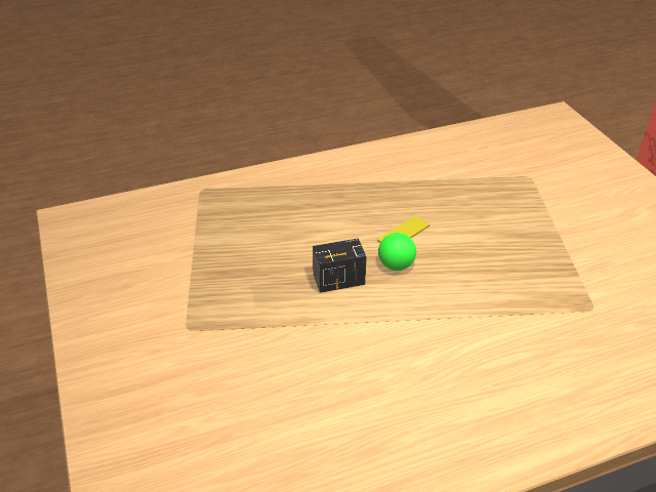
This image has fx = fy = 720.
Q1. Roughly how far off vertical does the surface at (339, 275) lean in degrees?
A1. 0 degrees

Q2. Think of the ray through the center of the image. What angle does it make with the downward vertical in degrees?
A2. 49 degrees

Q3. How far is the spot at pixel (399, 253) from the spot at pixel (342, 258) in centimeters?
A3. 8.8 cm

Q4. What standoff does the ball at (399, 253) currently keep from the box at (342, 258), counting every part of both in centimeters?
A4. 3.0 cm

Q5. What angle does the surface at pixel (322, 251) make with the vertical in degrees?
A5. 89 degrees

